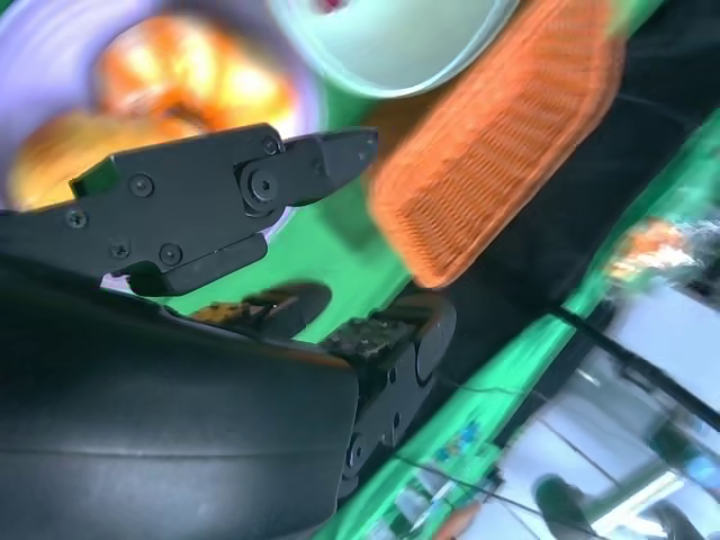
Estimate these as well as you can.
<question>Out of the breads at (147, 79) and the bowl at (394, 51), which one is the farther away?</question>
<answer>the bowl</answer>
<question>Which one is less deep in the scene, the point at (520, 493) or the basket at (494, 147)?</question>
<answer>the basket at (494, 147)</answer>
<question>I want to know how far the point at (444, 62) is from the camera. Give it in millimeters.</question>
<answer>about 277 mm</answer>
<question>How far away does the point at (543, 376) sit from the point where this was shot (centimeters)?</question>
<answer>about 108.4 cm</answer>
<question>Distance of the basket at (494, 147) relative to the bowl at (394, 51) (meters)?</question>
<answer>about 0.210 m</answer>
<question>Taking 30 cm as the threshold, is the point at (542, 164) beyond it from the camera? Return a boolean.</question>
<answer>true</answer>
